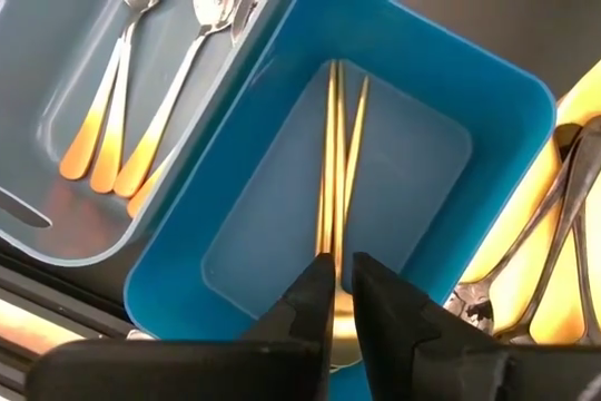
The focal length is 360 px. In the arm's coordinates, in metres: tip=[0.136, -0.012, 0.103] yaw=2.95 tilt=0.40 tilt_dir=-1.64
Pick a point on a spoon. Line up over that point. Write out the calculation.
Spoon: at (210, 20)
Spot straight below the gripper: (334, 244)
Gap right in the image ≈ -0.075 m
Gap up in the image ≈ 0.138 m
Image right, in the arm's axes = (cos(yaw), sin(yaw)) = (cos(2.95), sin(2.95)) = (-0.982, 0.190)
Image up, in the arm's axes = (-sin(yaw), cos(yaw)) = (-0.190, -0.982)
Move = gap right × image right + gap up × image up = -0.075 × (-0.982, 0.190) + 0.138 × (-0.190, -0.982) = (0.047, -0.150) m
New position = tip + move = (0.136, -0.012) + (0.047, -0.150) = (0.183, -0.162) m
Length of the move = √(0.047² + (-0.150)²) = 0.157 m
Lined up to begin with (within 0.02 m)? 0.157 ≥ 0.02, so no
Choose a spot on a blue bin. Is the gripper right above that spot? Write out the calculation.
Blue bin: at (461, 118)
Spot straight below the gripper: (334, 244)
Gap right in the image ≈ 0.075 m
Gap up in the image ≈ 0.074 m
Image right, in the arm's axes = (cos(yaw), sin(yaw)) = (cos(2.95), sin(2.95)) = (-0.982, 0.190)
Image up, in the arm's axes = (-sin(yaw), cos(yaw)) = (-0.190, -0.982)
Move = gap right × image right + gap up × image up = 0.075 × (-0.982, 0.190) + 0.074 × (-0.190, -0.982) = (-0.088, -0.058) m
New position = tip + move = (0.136, -0.012) + (-0.088, -0.058) = (0.048, -0.070) m
Length of the move = √((-0.088)² + (-0.058)²) = 0.105 m
Lined up (within 0.02 m)? 0.105 ≥ 0.02, so no
